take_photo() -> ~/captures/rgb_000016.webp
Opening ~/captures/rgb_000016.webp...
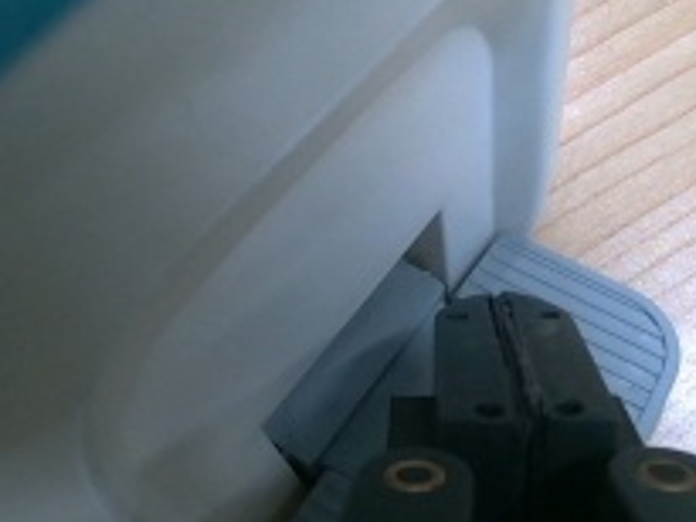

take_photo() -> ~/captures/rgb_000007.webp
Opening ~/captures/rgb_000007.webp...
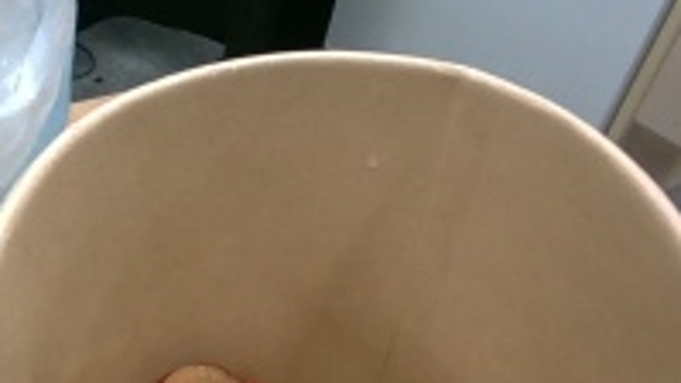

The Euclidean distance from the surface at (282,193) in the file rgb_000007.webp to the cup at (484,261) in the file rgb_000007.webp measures 3.2 centimeters.
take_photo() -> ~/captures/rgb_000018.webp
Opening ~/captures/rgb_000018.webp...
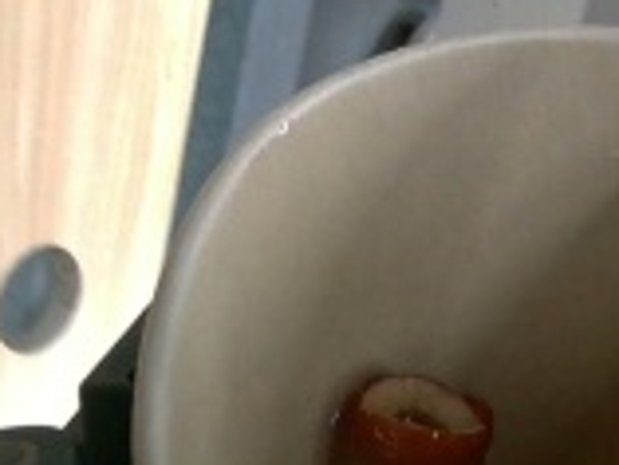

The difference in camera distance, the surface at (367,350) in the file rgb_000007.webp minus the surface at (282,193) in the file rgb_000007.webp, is 2.7 centimeters.
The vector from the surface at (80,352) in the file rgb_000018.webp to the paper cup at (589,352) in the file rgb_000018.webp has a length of 35.1 centimeters.
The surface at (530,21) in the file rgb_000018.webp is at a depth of 141.7 centimeters.
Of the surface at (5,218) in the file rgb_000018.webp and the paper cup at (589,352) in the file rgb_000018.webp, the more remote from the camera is the surface at (5,218) in the file rgb_000018.webp.
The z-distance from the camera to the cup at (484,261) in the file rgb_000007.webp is 11.1 centimeters.
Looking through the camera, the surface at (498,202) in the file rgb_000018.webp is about 11.2 centimeters away.
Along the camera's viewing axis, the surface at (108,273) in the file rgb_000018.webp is 45.0 centimeters out.
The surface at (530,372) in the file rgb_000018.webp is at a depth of 13.5 centimeters.
